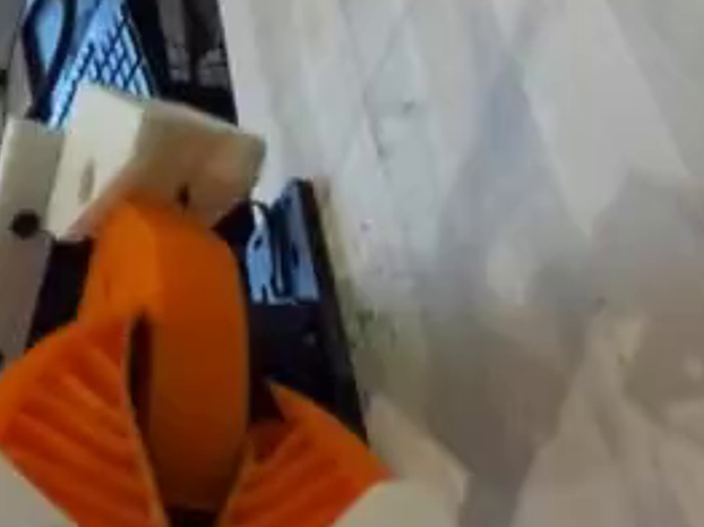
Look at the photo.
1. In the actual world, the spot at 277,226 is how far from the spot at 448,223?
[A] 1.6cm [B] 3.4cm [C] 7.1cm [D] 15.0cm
[D]
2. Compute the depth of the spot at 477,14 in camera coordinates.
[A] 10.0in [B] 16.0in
[B]
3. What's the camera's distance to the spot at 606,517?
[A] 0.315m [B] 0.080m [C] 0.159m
[A]
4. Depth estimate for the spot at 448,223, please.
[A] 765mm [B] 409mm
[B]
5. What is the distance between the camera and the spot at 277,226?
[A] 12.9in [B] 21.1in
[B]
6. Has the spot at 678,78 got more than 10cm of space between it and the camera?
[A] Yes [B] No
[A]
